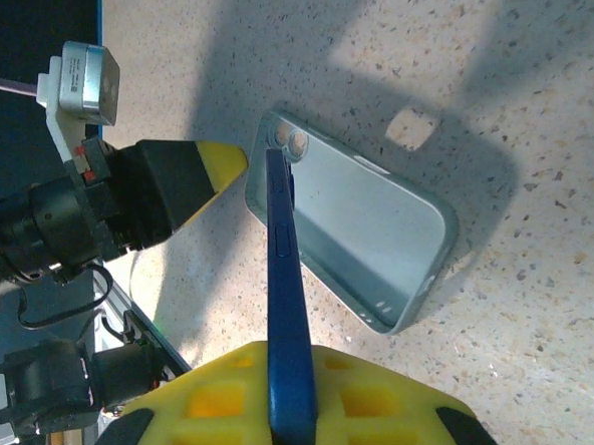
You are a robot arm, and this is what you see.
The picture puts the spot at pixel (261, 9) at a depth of 269 millimetres.
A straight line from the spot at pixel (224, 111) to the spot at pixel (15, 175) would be 483 millimetres long.
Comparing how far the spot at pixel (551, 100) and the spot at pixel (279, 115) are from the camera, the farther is the spot at pixel (279, 115).
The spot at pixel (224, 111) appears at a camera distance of 317 millimetres.
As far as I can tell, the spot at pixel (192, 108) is 360 millimetres from the camera.
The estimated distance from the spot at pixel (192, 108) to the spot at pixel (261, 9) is 124 millimetres.
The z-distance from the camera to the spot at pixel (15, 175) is 605 millimetres.
